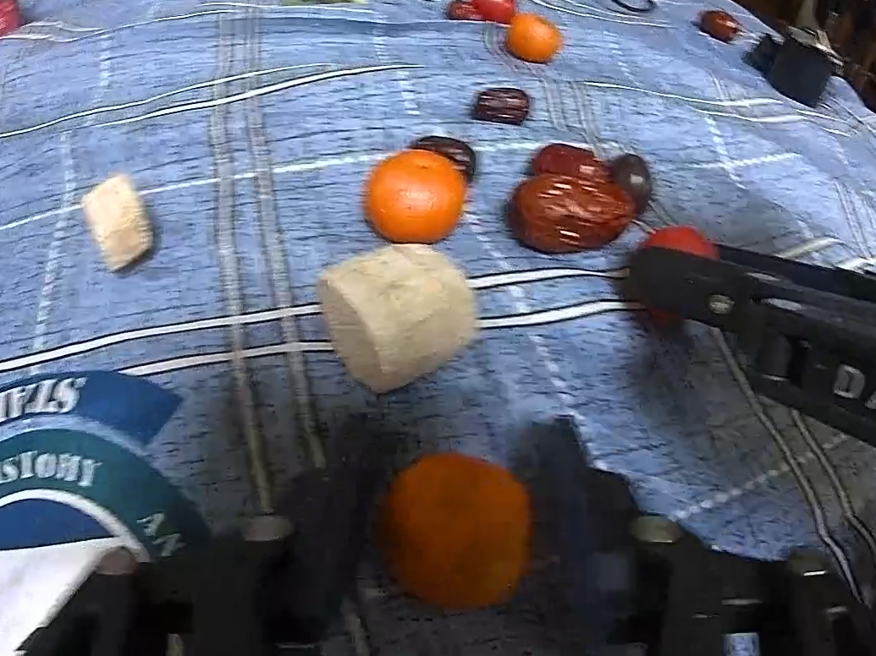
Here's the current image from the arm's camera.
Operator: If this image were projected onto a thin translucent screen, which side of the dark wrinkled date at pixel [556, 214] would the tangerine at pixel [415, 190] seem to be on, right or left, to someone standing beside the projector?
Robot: left
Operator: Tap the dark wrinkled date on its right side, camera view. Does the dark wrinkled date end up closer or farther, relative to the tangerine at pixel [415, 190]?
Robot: closer
